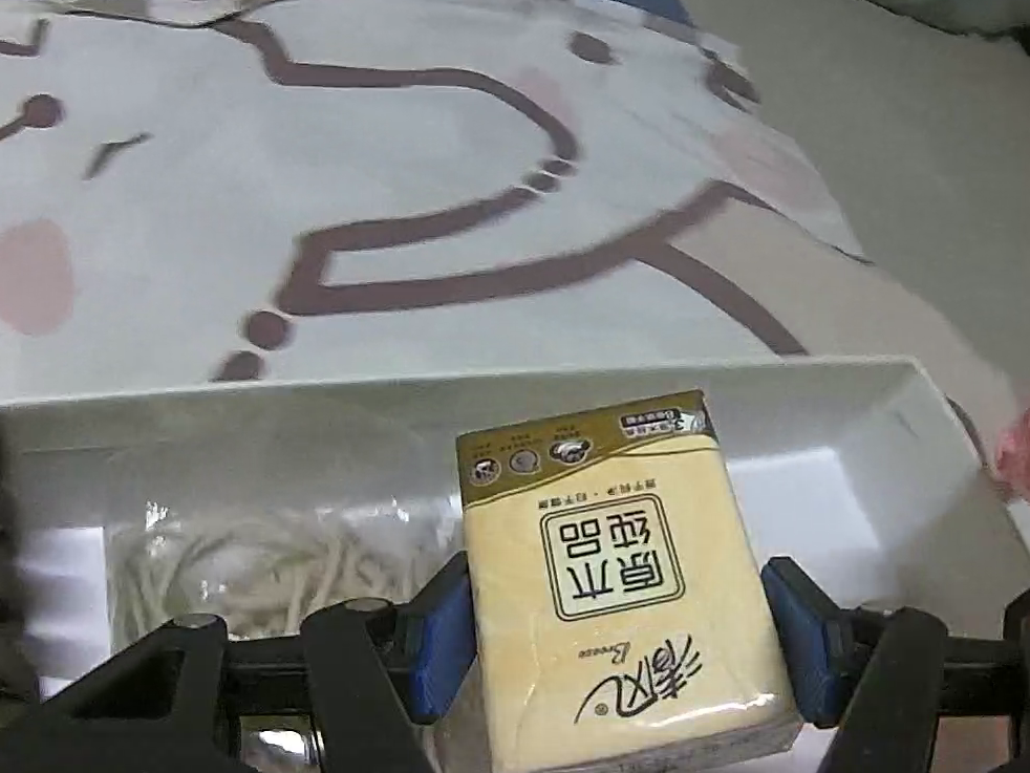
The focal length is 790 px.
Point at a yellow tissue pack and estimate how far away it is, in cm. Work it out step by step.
Pixel: (624, 624)
Edges: (476, 621), (756, 568)
Size in pixels = sqrt((756 - 476)^2 + (621 - 568)^2) = 285 px
Real size: about 4.7 cm
Depth = focal length * real size / size in pixels = 790 * 4.7 / 285 = 13.0 cm
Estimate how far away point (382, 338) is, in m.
0.218
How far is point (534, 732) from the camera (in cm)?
11.3
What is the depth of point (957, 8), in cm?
72.8
